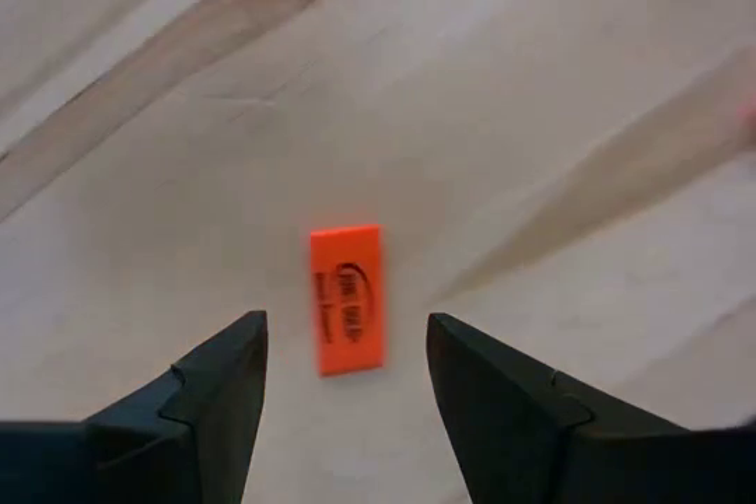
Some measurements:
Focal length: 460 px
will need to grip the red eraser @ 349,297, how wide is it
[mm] My estimate is 22 millimeters.
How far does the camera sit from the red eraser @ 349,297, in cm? Looks like 14.4 centimeters.
